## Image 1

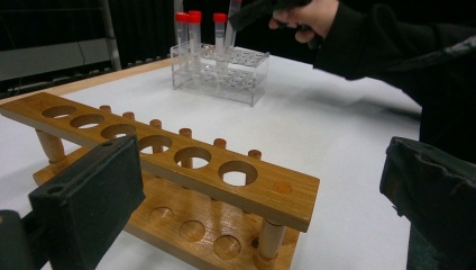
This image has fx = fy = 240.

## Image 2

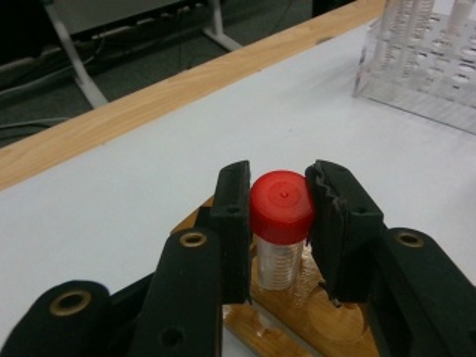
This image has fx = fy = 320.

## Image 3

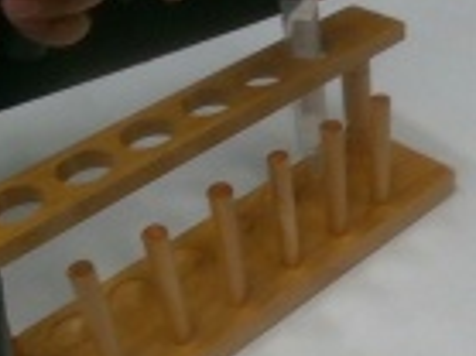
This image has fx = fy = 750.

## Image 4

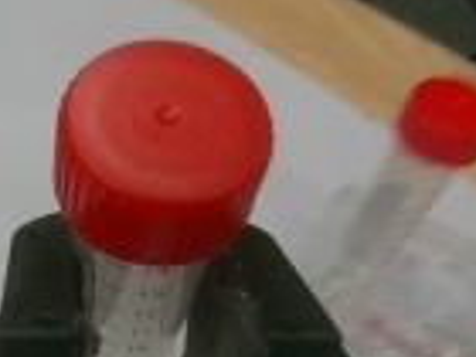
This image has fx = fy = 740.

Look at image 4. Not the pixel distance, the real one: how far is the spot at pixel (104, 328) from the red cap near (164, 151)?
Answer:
3.3 cm
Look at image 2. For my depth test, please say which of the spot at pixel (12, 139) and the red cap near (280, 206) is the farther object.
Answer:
the spot at pixel (12, 139)
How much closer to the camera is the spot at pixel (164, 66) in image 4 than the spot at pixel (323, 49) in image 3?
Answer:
26.9 cm
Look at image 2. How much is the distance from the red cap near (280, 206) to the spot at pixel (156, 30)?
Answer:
214.4 cm
